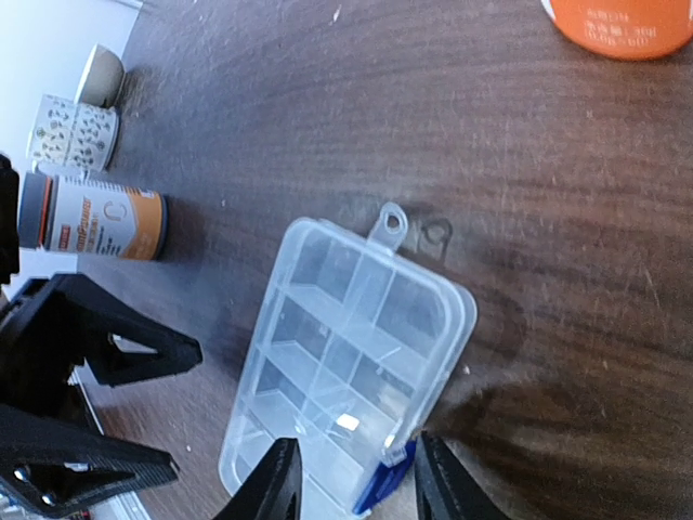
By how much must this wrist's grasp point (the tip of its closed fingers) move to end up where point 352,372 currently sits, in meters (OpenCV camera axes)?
(-0.001, -0.017, 0.025)

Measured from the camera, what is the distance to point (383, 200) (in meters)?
0.124

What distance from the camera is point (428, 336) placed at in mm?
105

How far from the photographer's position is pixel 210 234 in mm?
197

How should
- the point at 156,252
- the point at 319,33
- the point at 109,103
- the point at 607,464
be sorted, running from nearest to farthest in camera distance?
the point at 607,464 < the point at 319,33 < the point at 156,252 < the point at 109,103

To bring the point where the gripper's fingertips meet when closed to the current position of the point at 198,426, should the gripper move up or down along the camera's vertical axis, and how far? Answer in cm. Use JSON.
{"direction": "down", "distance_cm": 4.9}

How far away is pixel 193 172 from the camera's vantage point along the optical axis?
221mm

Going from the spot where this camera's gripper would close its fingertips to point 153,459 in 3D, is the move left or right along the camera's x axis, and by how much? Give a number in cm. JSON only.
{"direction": "left", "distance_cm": 7.1}

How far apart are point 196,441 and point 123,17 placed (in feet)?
2.578

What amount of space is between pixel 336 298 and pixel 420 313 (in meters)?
0.030

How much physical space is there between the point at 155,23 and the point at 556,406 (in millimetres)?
579

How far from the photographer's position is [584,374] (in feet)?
0.257

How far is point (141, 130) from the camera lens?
1.051ft

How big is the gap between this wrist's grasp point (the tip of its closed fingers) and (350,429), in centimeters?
2.5

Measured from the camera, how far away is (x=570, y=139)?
85mm

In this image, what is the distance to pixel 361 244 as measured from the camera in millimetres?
117

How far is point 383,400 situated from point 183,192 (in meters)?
0.193

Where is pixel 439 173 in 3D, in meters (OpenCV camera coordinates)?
(0.027, -0.026, 0.111)

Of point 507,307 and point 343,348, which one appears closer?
point 507,307

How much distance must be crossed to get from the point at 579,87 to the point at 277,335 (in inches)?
5.10

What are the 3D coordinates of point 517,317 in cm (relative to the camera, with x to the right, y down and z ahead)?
(4.5, 1.6, 9.2)

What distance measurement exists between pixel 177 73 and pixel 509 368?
33.6cm

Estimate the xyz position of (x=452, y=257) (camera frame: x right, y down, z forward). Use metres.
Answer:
(0.030, 0.000, 0.106)

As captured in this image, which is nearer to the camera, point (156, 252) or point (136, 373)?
point (136, 373)

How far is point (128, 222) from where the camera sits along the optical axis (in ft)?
0.703

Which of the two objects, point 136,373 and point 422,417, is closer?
point 422,417

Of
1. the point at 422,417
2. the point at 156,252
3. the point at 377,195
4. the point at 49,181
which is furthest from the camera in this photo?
the point at 156,252
